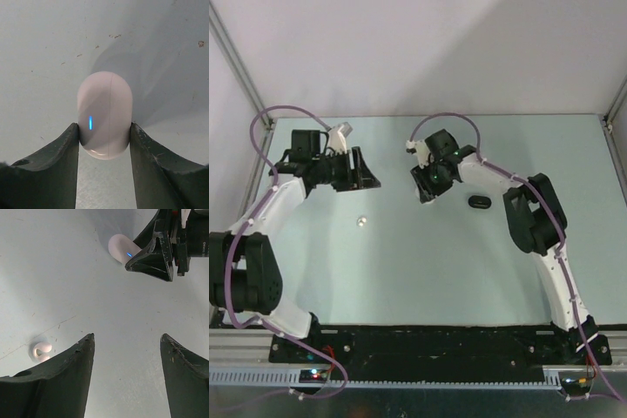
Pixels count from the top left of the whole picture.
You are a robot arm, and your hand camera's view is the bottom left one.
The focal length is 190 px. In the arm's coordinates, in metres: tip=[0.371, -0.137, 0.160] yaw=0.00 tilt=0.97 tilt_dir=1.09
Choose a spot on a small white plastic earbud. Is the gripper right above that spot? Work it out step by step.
Small white plastic earbud: at (42, 351)
Going straight down, the gripper lands at: (69, 322)
Error right in the picture ≈ -0.040 m
Error up in the picture ≈ -0.036 m
Picture right, in the arm's axes = (cos(yaw), sin(yaw)) = (cos(0.00), sin(0.00)) = (1.000, 0.000)
Picture up, in the arm's axes = (-sin(yaw), cos(yaw)) = (0.000, 1.000)
Move = error right · picture right + error up · picture up = -0.040 · (1.000, 0.000) + (-0.036) · (0.000, 1.000) = (-0.040, -0.036) m
Goal = tip + move = (0.371, -0.137) + (-0.040, -0.036) = (0.331, -0.173) m
Distance to move = √((-0.040)² + (-0.036)²) = 0.054 m
Lined up (within 0.02 m)? 0.054 ≥ 0.02, so no
